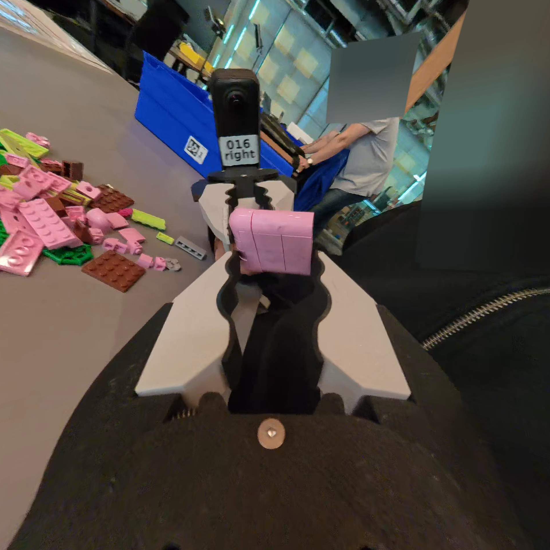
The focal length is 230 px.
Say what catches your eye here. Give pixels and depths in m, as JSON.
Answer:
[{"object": "grey shirt", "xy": [366, 154], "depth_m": 1.712}, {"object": "blue bin", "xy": [175, 110], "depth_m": 0.405}, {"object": "brown studded plate", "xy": [114, 269], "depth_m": 0.184}, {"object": "smooth pink brick assembly", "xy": [277, 238], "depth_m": 0.125}, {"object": "grey table", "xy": [88, 328], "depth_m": 0.147}]

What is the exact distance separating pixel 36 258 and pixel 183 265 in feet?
0.360

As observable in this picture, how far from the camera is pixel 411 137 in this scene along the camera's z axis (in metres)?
4.950

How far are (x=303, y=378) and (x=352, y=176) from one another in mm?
1962

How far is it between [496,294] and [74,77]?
641 millimetres

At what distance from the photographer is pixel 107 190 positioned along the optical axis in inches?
9.60

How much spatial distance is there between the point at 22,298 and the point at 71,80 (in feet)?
1.468

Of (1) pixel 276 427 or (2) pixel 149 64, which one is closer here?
(1) pixel 276 427

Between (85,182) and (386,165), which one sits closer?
(85,182)

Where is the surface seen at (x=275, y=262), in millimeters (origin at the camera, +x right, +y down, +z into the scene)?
(0, -7, 139)

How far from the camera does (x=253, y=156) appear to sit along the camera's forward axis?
252 mm

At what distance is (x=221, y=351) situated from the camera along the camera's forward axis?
72 millimetres

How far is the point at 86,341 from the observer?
141 mm

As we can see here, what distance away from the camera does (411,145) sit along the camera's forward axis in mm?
4995

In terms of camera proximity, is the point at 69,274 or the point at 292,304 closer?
the point at 69,274

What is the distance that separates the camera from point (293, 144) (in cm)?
163.1

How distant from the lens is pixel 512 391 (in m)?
0.121

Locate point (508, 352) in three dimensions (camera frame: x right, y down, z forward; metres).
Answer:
(0.127, 0.042, 0.127)
